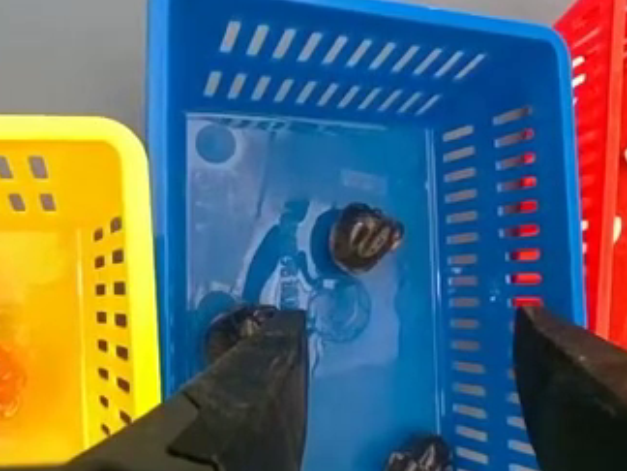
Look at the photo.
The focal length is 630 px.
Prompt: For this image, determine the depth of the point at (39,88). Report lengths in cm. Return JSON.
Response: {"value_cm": 17.8}

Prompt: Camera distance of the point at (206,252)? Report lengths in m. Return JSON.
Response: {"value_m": 0.188}

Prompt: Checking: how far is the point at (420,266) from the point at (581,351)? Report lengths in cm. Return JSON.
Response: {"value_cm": 12.8}

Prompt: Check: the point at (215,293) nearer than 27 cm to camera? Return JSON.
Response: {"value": true}

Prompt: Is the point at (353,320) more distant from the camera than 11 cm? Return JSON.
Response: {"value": true}

